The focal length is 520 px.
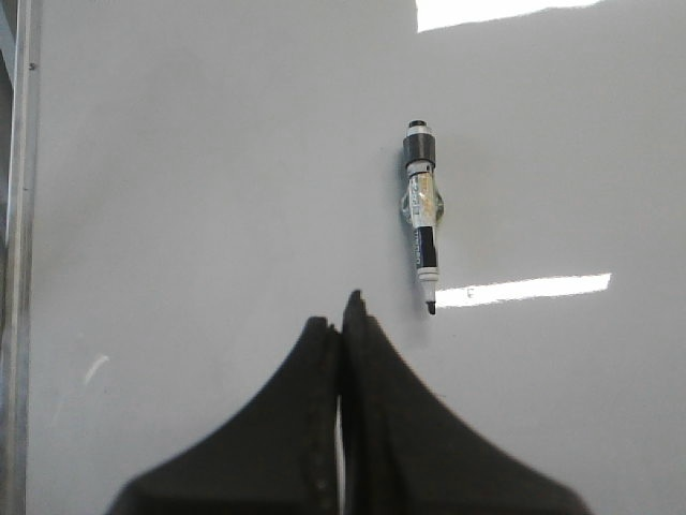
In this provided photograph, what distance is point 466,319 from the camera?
1.195 ft

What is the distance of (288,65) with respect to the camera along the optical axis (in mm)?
419

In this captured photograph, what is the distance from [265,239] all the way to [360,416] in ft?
1.014

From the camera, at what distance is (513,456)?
34.4 centimetres

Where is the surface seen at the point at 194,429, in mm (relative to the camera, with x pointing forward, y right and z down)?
(365, -103, 135)

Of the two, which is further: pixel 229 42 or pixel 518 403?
pixel 229 42

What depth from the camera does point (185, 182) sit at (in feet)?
1.332

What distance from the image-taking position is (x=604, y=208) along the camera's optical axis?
0.371 meters

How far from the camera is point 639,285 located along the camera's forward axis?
0.358 m

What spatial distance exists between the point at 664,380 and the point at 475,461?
0.344 metres

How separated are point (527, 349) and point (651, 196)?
13.8 centimetres

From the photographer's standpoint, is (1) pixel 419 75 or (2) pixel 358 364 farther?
(1) pixel 419 75

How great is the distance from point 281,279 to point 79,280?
0.502 feet

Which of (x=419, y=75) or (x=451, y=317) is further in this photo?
(x=419, y=75)

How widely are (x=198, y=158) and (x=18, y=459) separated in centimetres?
24.9

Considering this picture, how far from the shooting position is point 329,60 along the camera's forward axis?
0.416 meters

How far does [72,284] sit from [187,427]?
0.138m

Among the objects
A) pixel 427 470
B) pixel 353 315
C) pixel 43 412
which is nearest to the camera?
pixel 427 470

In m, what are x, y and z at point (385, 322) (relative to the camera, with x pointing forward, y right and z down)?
(0.369, 0.029, 0.062)

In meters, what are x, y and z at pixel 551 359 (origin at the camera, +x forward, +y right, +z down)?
(0.353, 0.139, 0.084)

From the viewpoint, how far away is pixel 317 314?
37.5 centimetres

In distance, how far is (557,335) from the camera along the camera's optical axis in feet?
1.168

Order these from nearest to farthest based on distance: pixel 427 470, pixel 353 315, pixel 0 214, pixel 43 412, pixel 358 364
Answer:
1. pixel 427 470
2. pixel 358 364
3. pixel 353 315
4. pixel 43 412
5. pixel 0 214
